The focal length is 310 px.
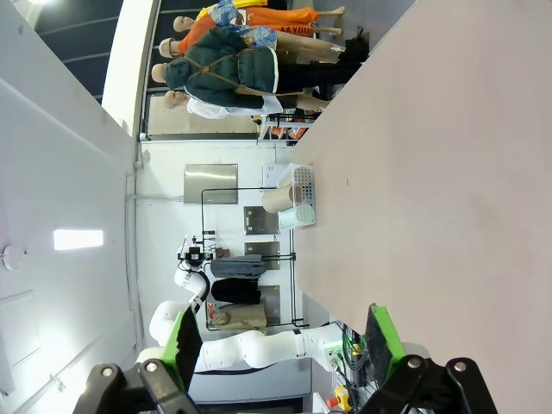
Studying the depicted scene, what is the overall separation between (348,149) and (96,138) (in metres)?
2.823

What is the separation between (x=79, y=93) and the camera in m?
2.213

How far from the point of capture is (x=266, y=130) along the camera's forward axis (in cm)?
330.1

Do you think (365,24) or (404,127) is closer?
(404,127)

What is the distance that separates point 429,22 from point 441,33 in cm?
3.8

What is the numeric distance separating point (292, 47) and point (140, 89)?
8.899 feet

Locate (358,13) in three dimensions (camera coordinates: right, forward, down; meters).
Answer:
(0.686, 2.199, -1.743)

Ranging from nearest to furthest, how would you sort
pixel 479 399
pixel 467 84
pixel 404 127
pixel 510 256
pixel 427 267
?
1. pixel 479 399
2. pixel 510 256
3. pixel 467 84
4. pixel 427 267
5. pixel 404 127

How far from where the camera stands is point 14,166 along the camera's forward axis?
1.404 meters

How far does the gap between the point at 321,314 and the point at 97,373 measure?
3.781m

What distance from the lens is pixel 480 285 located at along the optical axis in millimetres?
321

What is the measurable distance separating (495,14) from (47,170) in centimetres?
248.8

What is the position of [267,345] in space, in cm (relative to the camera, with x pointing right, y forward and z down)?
(-3.3, 103.3, 43.9)

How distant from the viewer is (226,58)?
1.928m

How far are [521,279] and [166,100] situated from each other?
8.689 ft

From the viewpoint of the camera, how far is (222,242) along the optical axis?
422.2cm

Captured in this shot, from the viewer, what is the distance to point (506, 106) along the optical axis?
0.865ft

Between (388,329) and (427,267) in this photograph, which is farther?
(427,267)

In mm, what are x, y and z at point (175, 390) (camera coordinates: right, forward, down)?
(-32, 85, 54)

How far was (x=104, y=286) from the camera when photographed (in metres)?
2.803

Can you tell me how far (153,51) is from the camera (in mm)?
4060

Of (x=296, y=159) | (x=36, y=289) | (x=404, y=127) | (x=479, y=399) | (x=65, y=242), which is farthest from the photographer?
(x=65, y=242)
